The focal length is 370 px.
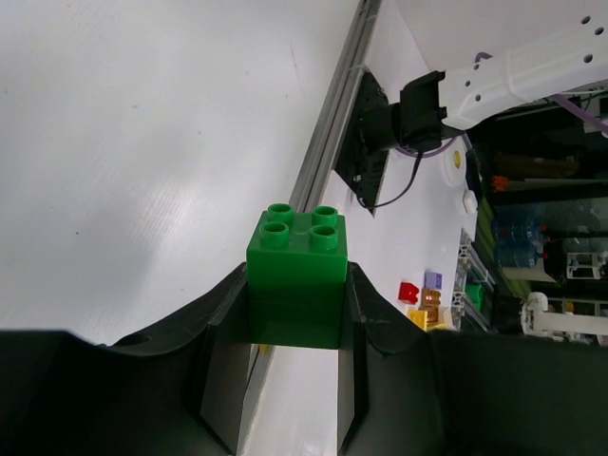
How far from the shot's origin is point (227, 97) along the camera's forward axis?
381mm

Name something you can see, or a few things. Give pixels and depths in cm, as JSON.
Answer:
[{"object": "dark green lego", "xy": [296, 281], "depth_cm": 11.9}]

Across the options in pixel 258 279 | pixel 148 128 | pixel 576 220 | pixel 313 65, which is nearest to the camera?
pixel 258 279

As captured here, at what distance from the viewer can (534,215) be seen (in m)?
4.004

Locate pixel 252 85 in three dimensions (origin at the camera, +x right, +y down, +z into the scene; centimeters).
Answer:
(-5.7, -16.0, 40.9)

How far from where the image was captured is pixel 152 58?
12.64 inches

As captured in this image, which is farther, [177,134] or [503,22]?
[503,22]

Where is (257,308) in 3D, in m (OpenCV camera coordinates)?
(-0.015, 0.026, 0.125)

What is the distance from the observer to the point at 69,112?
0.270 metres

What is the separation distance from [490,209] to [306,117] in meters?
4.183

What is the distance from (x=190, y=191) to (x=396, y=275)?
41.3cm

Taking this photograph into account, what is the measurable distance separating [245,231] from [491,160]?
14.445ft

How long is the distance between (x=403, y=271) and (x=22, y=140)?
22.32 inches

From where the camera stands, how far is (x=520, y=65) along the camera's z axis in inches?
14.66

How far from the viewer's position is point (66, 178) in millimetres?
267

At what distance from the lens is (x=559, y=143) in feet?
12.429

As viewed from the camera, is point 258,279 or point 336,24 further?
point 336,24

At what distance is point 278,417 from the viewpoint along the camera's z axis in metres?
0.412
